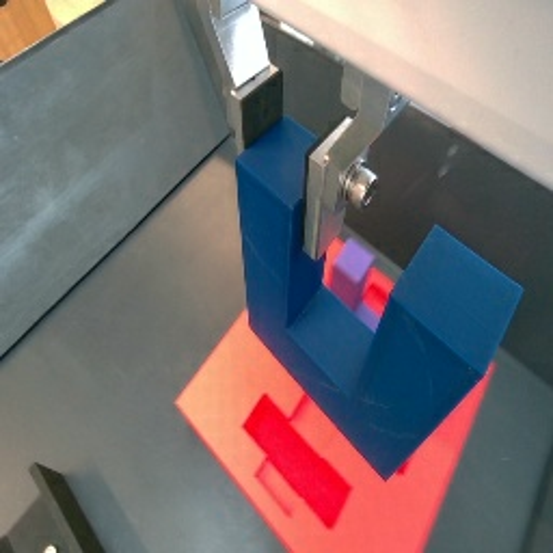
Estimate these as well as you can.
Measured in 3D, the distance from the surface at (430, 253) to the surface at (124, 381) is 379 mm.
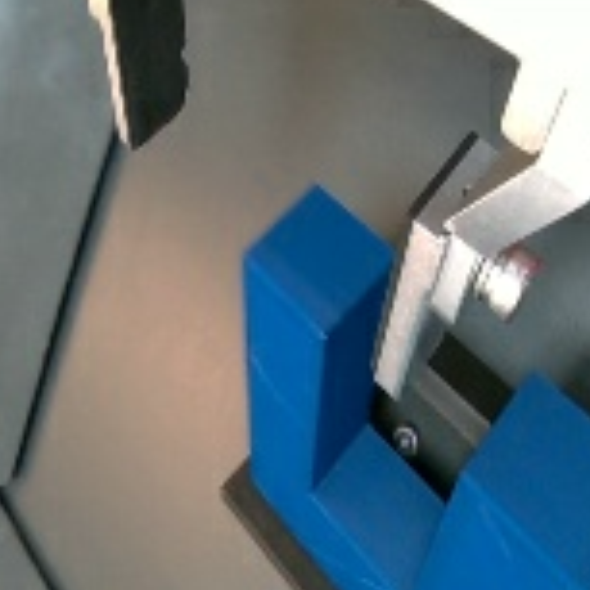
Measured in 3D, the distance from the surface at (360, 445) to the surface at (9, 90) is 224 mm.
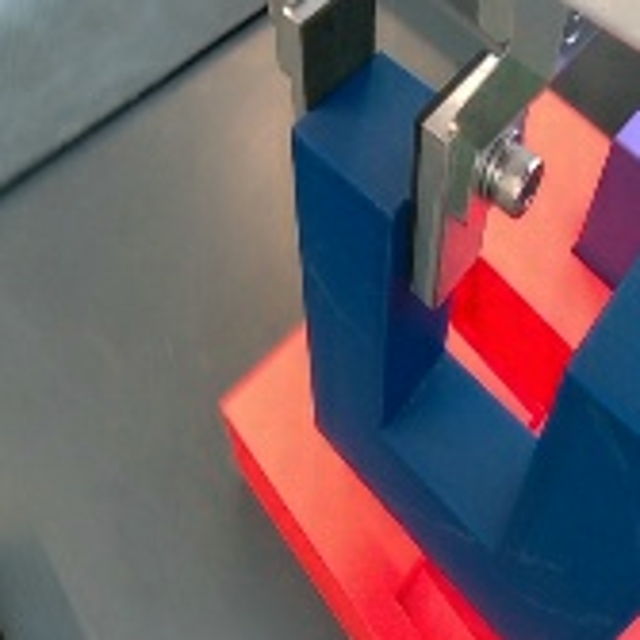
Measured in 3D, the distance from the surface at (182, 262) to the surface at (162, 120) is 97 mm.
